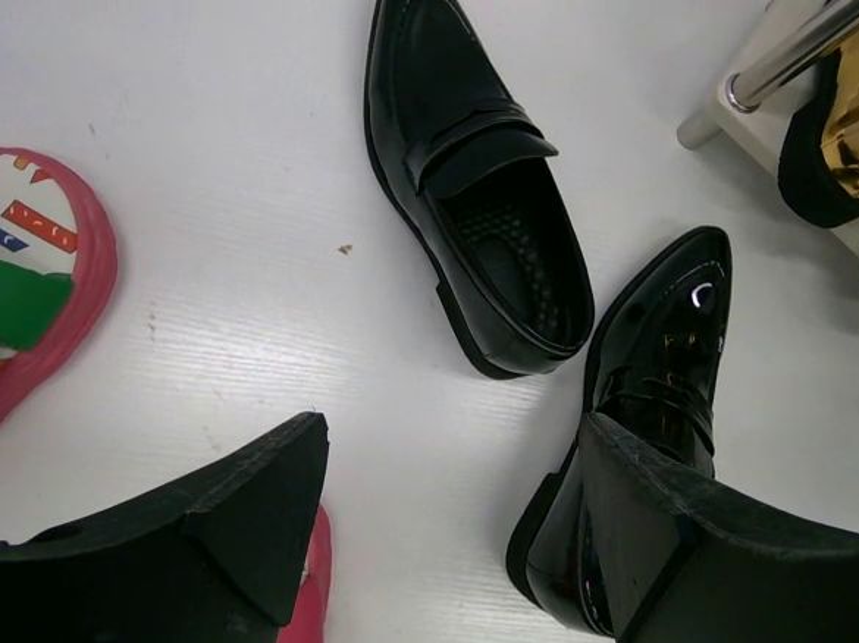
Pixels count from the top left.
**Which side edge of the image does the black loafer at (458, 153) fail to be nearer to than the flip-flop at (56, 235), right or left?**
left

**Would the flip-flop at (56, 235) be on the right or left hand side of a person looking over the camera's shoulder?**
left

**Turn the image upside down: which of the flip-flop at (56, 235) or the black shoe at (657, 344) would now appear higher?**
the black shoe

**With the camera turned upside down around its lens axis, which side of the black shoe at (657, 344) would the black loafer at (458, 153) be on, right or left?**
right

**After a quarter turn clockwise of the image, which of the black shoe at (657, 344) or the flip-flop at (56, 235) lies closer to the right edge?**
the flip-flop

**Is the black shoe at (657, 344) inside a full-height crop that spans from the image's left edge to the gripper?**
no

